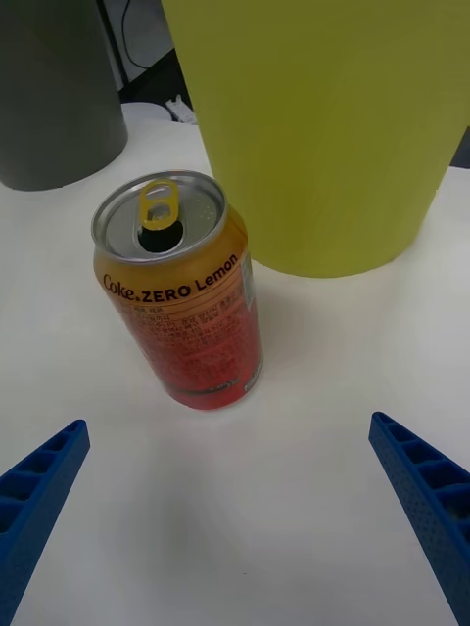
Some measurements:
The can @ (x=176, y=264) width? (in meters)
Somewhere near 0.059 m.
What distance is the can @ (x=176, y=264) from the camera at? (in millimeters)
Its depth is about 138 mm.
